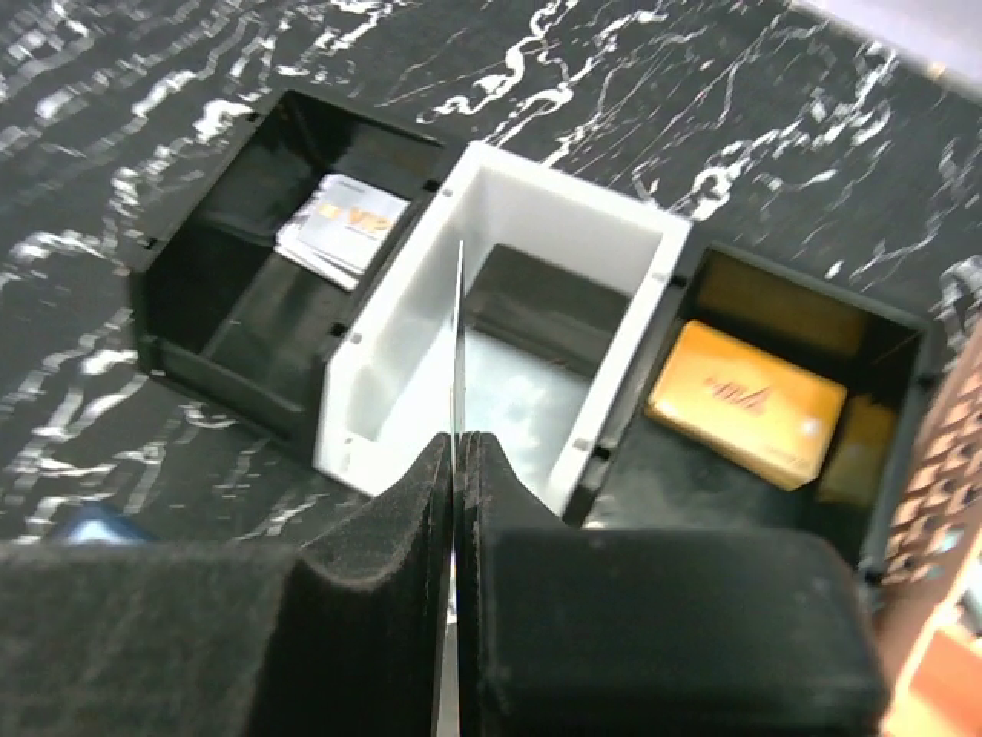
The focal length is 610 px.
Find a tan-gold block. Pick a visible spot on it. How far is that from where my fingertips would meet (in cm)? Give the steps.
Where the fingertips would meet: pixel (459, 442), depth ≈ 14.9 cm
Tan-gold block: pixel (748, 403), depth ≈ 31.7 cm
Ahead = object depth − fingertip depth = 31.7 − 14.9 = 16.8 cm
Right of the fingertips ≈ 14.3 cm
Down from the fingertips ≈ -0.2 cm
Total distance = √(ahead² + right² + down²) = √(16.8² + 14.3² + (-0.2)²) = 22.1 cm
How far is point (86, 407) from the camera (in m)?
0.36
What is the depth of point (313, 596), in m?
0.04
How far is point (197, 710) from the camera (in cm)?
2.8
